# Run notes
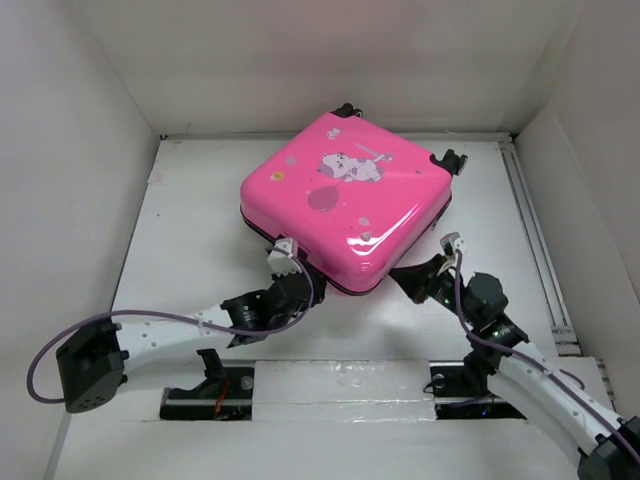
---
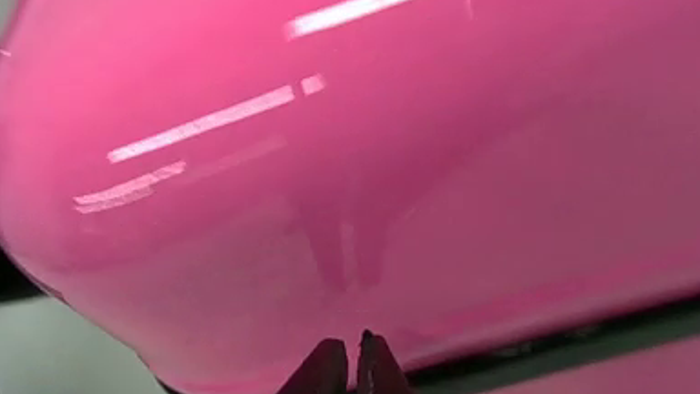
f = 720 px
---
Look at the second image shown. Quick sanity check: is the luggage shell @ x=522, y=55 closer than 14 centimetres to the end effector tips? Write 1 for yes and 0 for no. 1
